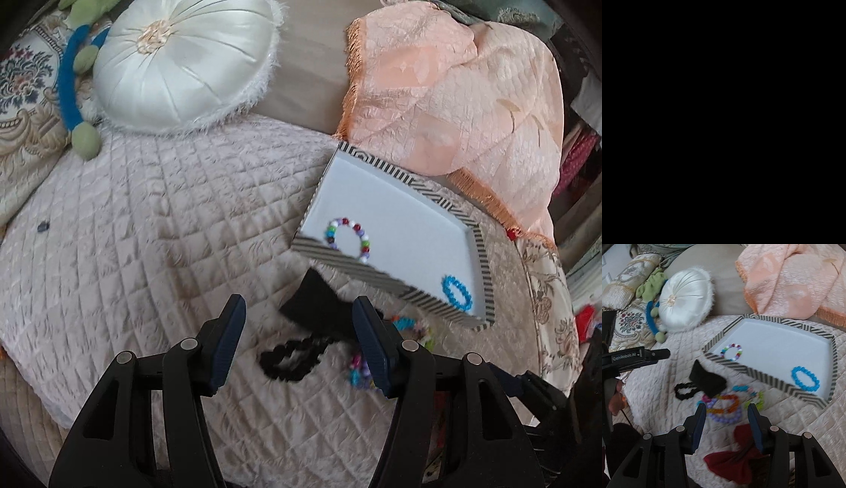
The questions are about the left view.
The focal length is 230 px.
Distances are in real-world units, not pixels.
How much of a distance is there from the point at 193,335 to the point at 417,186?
417mm

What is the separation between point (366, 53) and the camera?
325mm

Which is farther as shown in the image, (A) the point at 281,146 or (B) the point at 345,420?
(A) the point at 281,146

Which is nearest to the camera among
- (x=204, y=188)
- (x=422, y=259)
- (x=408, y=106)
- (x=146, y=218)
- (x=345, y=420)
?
(x=345, y=420)

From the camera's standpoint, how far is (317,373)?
0.196m

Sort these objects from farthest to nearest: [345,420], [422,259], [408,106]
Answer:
1. [408,106]
2. [422,259]
3. [345,420]

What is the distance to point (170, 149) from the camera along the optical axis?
0.314 meters

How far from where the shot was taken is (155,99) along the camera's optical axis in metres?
0.265

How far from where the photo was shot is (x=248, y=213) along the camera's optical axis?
0.287 metres

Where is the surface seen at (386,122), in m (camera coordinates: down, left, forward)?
(-0.250, -0.179, 0.396)

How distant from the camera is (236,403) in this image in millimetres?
164

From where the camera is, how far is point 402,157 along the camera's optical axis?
446 mm

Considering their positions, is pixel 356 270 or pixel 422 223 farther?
pixel 422 223

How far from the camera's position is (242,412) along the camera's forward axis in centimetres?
16.1

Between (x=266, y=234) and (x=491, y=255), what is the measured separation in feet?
1.654

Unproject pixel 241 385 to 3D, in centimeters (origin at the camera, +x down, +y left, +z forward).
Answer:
(12.3, 5.0, 17.4)

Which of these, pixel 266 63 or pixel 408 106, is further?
pixel 408 106

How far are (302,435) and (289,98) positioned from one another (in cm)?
57.4

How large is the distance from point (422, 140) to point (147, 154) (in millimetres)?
530

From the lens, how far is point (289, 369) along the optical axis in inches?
7.34

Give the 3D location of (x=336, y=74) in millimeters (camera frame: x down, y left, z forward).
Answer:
(-353, -79, 379)

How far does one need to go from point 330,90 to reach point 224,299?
449mm

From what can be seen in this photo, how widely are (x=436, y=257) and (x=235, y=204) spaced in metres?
0.317
